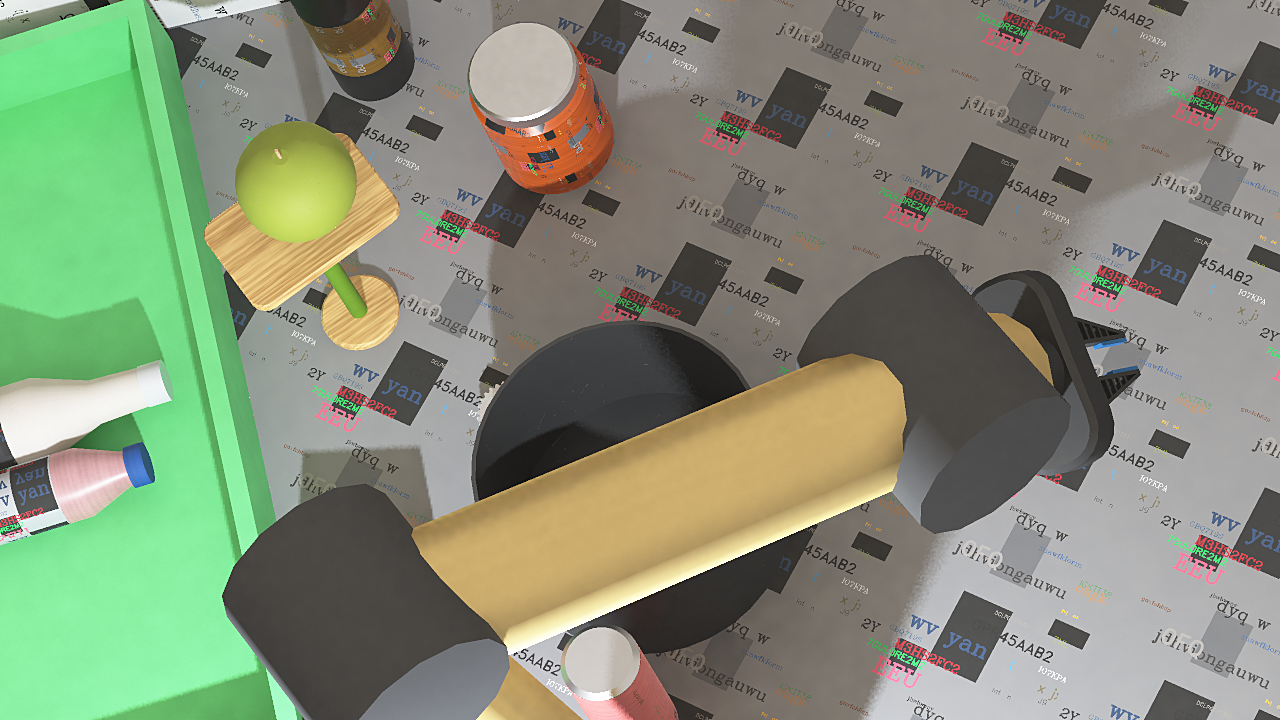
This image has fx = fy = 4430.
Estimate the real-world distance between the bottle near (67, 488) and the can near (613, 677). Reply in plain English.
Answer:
Estimated: 0.46 m.
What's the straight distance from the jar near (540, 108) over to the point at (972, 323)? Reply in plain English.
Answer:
About 0.70 m apart.
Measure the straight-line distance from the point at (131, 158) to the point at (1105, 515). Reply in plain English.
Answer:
The distance is about 0.78 m.
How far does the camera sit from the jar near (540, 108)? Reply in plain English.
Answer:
That's 3.05 m.
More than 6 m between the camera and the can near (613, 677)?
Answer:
no
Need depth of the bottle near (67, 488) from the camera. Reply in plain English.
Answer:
It's about 3.09 m away.
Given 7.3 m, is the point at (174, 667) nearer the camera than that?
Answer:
yes
